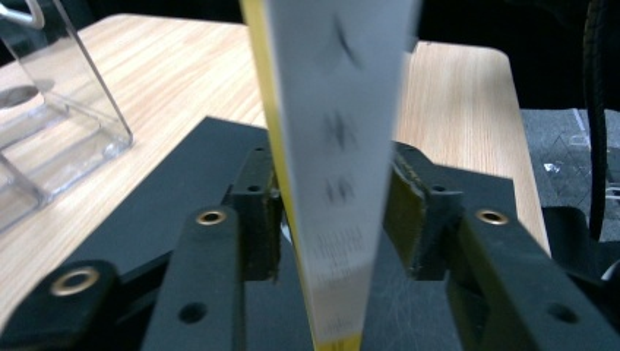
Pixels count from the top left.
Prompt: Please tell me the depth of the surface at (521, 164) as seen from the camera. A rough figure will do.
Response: 25 centimetres

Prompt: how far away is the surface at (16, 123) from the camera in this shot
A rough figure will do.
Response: 31 centimetres

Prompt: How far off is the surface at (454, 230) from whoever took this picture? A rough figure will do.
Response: 8 centimetres

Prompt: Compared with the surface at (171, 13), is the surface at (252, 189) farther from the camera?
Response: Nope

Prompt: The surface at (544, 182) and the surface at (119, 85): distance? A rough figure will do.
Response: 123 centimetres

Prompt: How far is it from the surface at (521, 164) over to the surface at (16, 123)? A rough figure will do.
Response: 46 centimetres

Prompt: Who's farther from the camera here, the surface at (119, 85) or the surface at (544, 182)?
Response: The surface at (544, 182)

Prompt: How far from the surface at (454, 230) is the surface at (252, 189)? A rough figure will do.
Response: 5 centimetres

